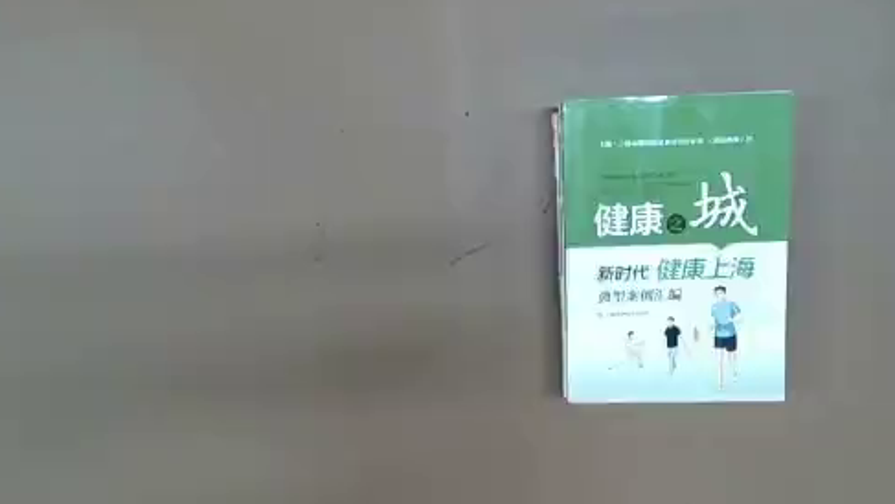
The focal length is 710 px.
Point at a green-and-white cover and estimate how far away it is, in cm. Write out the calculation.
Pixel: (671, 184)
Edge pixels: (674, 98), (674, 401)
Size in pixels = 401 − 98 = 303 px
True size ≈ 23.7 cm
Depth = focal length × true size ÷ size in pixels = 710 × 23.7 ÷ 303 = 55.5 cm
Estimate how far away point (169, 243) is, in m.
0.606
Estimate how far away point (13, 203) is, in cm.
60.4
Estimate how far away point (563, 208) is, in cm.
55.2
